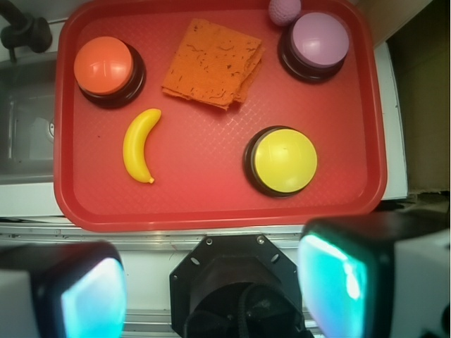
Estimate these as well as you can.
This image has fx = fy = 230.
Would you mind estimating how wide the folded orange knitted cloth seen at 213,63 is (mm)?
101 millimeters
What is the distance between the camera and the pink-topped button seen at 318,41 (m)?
0.27 meters
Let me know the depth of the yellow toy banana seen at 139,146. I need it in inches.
11 inches
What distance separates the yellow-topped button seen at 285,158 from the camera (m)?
0.26 meters
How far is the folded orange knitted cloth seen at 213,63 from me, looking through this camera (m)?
0.27 meters
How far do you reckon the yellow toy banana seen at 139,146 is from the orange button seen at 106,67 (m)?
0.10 meters
